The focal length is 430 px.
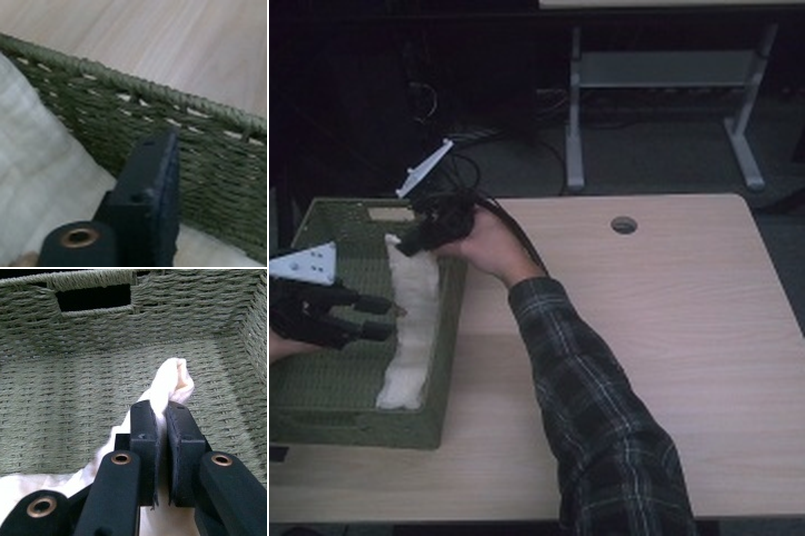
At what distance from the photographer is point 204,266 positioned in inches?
7.85

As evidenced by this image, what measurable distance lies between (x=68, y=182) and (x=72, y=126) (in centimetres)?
4.6

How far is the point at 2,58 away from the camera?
7.33 inches

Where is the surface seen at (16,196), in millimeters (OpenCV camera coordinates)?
(-46, 26, 188)

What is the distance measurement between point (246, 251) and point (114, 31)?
0.700ft

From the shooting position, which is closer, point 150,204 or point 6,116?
point 150,204

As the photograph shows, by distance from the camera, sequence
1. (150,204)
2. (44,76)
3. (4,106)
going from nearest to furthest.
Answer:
(150,204), (4,106), (44,76)

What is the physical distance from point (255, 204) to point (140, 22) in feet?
0.695

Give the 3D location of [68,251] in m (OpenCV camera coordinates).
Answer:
(-0.009, 0.018, 0.067)

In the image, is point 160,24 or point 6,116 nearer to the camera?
point 6,116

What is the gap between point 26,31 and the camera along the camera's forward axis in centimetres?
38.5

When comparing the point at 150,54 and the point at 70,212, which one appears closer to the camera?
the point at 70,212

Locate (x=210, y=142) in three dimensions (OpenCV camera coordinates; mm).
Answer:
(34, 4, 188)

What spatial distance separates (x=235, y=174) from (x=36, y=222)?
9.0cm

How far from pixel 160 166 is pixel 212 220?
17.9 cm

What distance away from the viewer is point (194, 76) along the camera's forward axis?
1.100ft

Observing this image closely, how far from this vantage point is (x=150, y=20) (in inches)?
14.72

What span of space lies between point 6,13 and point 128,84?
25.3 centimetres

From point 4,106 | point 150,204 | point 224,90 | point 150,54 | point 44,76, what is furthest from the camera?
point 150,54

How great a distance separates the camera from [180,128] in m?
0.191

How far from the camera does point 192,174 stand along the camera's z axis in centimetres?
22.0

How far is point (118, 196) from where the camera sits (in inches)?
3.07

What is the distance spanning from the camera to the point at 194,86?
331 mm
